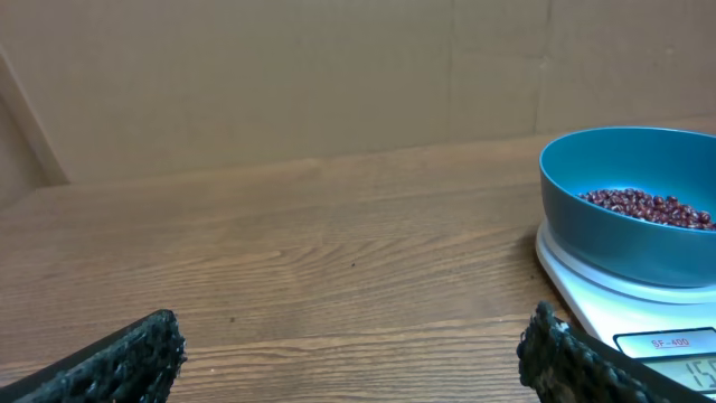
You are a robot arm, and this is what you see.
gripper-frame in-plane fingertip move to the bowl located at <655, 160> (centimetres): 27.4 right and 4.0 down
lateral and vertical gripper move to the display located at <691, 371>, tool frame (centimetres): 20.9 right and 12.2 down
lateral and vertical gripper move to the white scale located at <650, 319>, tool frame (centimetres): 20.7 right and 11.5 down
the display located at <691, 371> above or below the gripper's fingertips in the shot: below
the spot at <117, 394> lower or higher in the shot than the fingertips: lower
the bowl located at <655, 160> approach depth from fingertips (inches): 9.7
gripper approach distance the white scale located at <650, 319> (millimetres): 122
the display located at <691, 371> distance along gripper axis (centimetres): 8.6
